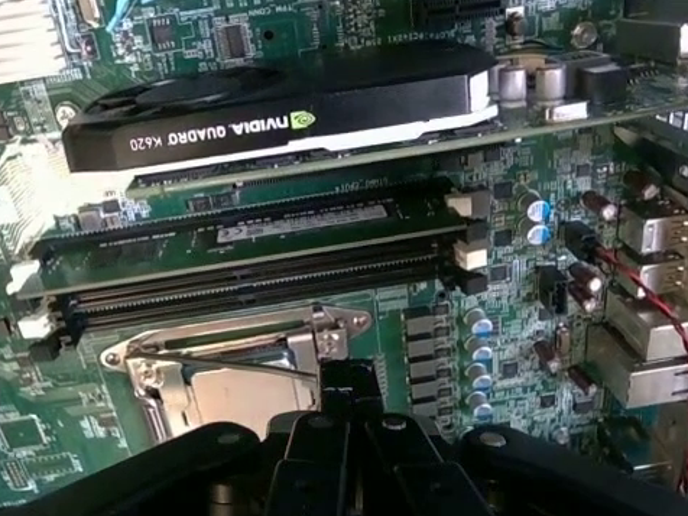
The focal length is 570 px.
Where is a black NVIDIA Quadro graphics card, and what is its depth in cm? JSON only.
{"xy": [338, 101], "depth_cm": 11.0}
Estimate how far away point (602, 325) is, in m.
0.22
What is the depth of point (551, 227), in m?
0.20
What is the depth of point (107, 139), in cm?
11.1
